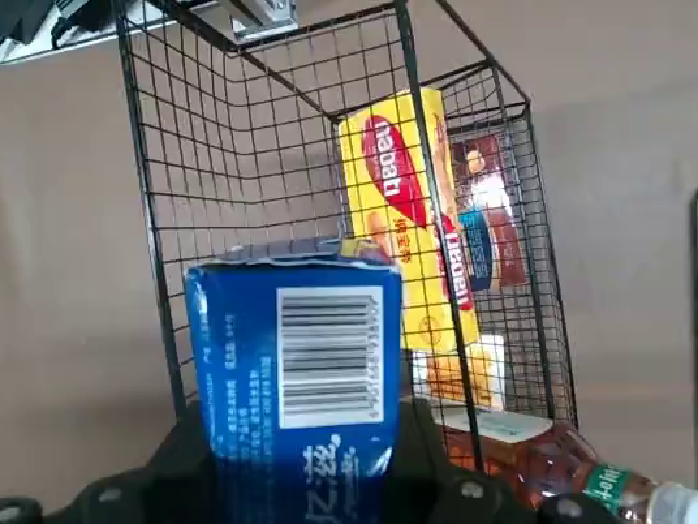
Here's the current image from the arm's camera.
Q: 800 mm: is the spot at (464, 175) farther than that from the camera?
A: Yes B: No
A: B
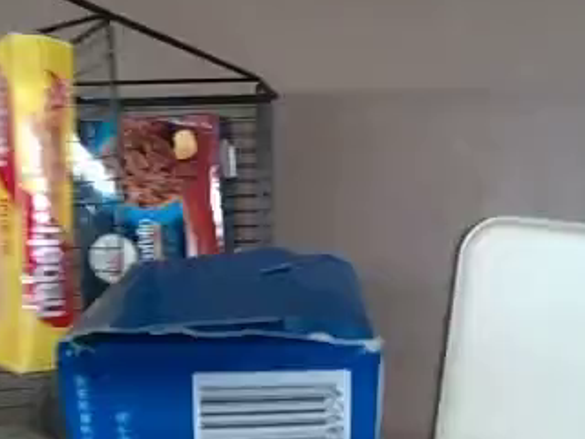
Q: 270 mm: is the spot at (234, 200) farther than that from the camera?
A: No B: Yes
A: B
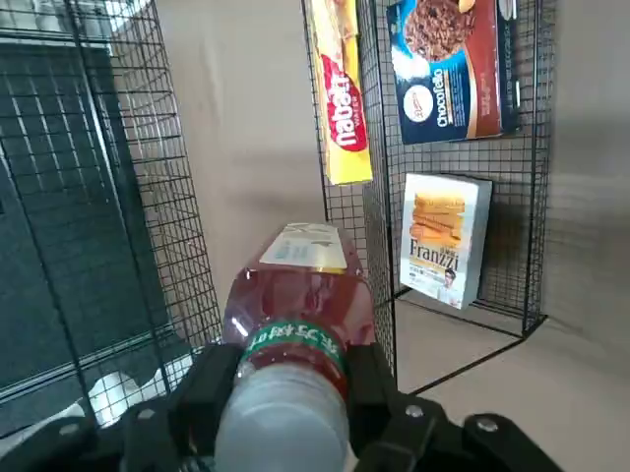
Q: 300 mm: is the spot at (406, 42) farther than that from the camera?
A: Yes B: No
A: A
